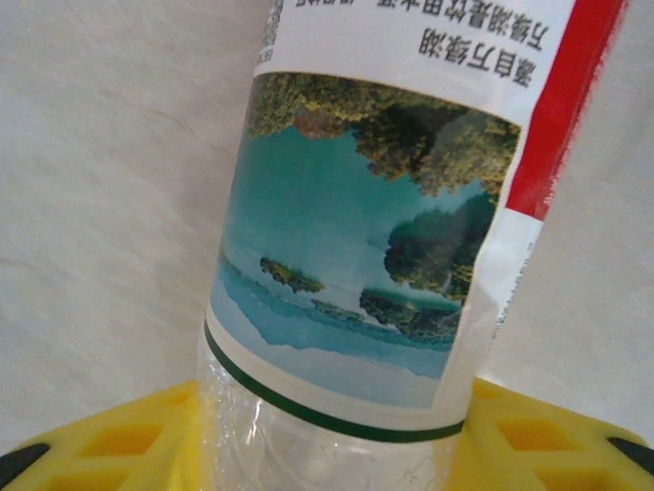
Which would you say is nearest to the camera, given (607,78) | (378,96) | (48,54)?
(378,96)

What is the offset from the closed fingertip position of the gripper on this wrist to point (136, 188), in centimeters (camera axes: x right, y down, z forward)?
(-5.3, -5.1, 1.9)

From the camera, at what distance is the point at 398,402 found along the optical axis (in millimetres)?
61

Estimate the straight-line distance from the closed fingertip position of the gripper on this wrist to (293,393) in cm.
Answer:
3.4

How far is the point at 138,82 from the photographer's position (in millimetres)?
108

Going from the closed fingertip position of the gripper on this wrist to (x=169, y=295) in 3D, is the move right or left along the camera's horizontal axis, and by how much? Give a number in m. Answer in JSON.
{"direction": "left", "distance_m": 0.046}

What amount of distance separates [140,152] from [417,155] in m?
0.09

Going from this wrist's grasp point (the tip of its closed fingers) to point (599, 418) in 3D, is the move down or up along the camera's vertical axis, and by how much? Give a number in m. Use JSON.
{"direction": "down", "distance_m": 0.033}

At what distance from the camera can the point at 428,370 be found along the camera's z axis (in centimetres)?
6.1

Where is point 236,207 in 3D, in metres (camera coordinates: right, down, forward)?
(-0.014, -0.007, 0.067)

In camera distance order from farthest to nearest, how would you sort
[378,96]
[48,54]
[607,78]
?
[607,78], [48,54], [378,96]

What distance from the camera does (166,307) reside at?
0.12 metres

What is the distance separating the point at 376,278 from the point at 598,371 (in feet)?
0.48

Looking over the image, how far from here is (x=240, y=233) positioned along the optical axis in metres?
0.07

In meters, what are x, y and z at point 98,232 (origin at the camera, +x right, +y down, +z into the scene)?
(-0.062, -0.004, 0.112)

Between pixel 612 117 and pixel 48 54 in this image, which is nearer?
pixel 48 54

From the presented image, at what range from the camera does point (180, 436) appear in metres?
0.07

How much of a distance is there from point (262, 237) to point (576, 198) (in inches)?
5.03

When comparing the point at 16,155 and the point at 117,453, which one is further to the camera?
the point at 16,155

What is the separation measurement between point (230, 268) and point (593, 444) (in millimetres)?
63

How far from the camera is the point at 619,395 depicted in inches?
6.19

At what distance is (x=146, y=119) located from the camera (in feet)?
0.36

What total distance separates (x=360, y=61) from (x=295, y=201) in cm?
2.1

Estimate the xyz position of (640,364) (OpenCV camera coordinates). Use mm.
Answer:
(126, 47, 157)

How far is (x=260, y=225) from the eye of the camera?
0.203 feet

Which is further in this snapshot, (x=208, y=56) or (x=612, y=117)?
(x=612, y=117)

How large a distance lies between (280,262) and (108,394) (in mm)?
92
